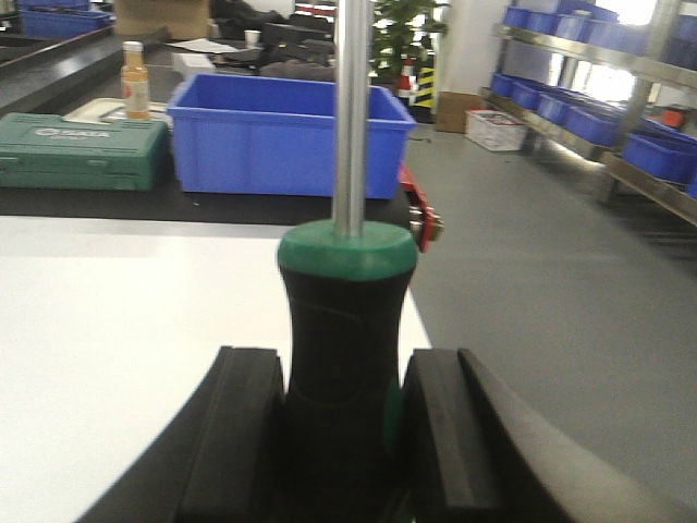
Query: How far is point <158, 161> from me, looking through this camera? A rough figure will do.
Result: ~110 cm.
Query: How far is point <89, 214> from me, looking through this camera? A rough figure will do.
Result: ~102 cm.
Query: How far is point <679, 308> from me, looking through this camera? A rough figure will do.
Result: ~230 cm.
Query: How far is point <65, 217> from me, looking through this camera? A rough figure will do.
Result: ~102 cm.
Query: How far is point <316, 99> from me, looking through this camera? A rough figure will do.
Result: ~132 cm.
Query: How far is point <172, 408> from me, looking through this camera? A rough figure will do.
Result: ~61 cm.
